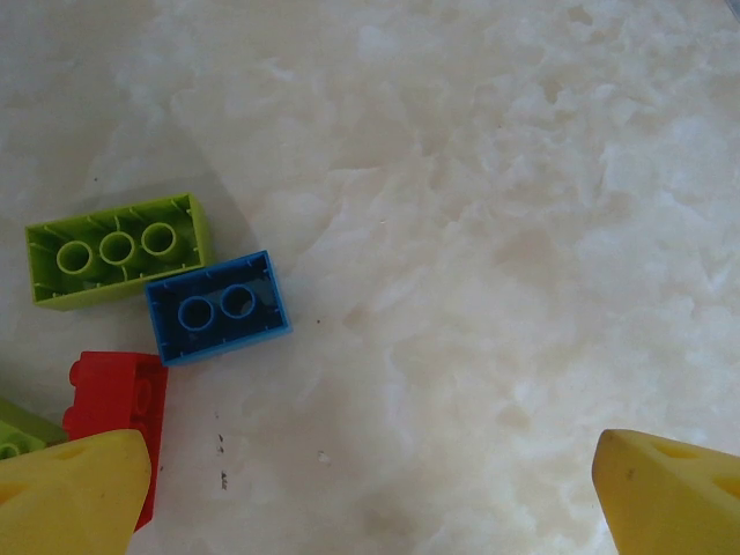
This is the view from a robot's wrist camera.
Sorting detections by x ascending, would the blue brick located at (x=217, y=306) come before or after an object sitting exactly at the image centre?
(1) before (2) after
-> 1
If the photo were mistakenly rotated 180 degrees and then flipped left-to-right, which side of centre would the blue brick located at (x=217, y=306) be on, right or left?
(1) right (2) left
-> 2
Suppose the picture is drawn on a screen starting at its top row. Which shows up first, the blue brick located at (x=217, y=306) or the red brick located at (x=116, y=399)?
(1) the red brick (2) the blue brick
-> 2
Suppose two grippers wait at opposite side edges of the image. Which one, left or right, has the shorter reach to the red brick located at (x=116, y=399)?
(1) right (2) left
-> 2
